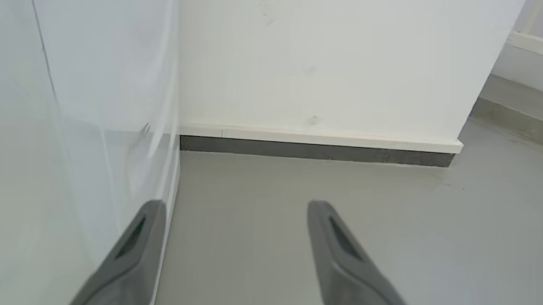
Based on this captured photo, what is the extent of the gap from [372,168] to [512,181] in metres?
0.365

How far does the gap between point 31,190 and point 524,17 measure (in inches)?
59.87

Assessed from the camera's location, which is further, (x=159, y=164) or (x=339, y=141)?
(x=339, y=141)

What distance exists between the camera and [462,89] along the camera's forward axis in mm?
879

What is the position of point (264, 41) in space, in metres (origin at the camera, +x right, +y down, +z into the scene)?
(-0.017, -0.234, 0.795)

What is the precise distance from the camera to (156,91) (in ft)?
1.572

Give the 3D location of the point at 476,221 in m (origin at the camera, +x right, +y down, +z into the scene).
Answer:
(0.447, 0.152, 0.825)

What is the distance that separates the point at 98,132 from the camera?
9.66 inches

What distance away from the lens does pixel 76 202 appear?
21.6 centimetres

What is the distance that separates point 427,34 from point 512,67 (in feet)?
2.645

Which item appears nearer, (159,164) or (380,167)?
(159,164)

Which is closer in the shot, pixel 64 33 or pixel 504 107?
pixel 64 33

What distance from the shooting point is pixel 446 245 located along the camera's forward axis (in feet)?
2.464

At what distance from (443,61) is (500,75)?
2.496 ft

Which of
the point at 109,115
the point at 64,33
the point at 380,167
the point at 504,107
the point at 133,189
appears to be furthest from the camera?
the point at 504,107

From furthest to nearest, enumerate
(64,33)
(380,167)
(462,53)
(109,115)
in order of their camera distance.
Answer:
(380,167) → (462,53) → (109,115) → (64,33)

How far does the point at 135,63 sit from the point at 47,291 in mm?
222

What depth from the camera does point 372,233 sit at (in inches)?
29.40

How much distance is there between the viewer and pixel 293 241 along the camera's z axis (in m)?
0.698

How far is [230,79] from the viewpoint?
0.834 metres

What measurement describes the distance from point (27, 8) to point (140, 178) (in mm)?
267

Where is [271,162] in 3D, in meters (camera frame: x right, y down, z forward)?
(-0.002, 0.024, 0.916)

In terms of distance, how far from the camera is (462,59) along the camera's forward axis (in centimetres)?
84.2
